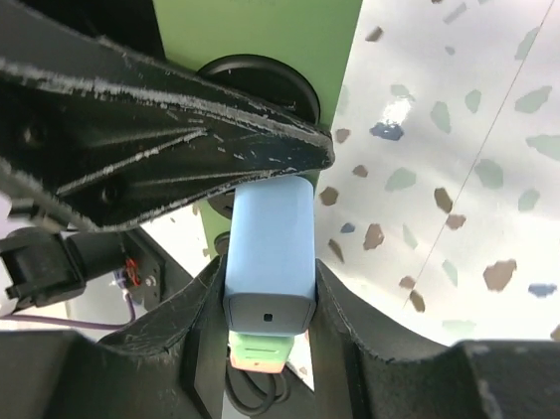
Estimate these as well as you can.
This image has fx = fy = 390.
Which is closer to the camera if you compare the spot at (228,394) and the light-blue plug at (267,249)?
Pretty sure it's the spot at (228,394).
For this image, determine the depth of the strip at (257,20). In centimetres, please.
The strip at (257,20) sits about 8.8 centimetres away.
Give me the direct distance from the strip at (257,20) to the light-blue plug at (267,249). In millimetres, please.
It's about 63 millimetres.
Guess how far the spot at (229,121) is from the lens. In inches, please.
Roughly 3.9 inches.
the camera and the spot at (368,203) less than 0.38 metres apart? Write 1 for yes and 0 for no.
1
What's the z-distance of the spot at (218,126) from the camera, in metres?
It's roughly 0.101 metres from the lens.
